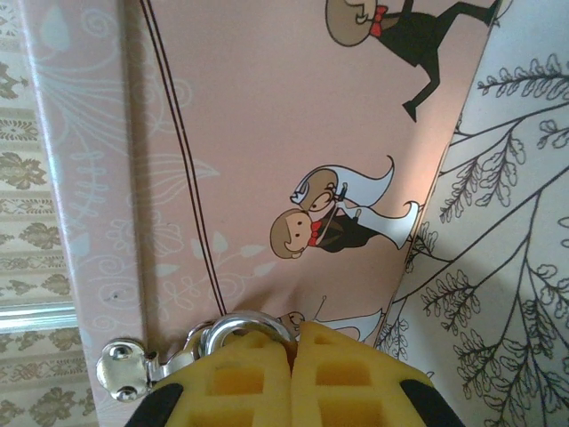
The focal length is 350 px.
Measured from the camera, the surface at (363, 203) is 3in away.
The distance between the lens and the padlock at pixel (242, 323) is 3in.
Comparing how far the silvery hasp at pixel (122, 371) and the surface at (114, 134) are from the camera, the farther is the silvery hasp at pixel (122, 371).
From the lens, the surface at (50, 108) is about 2in away.
From the look of it, the surface at (183, 286) is 3in from the camera.
The depth at the surface at (262, 348) is 3in.
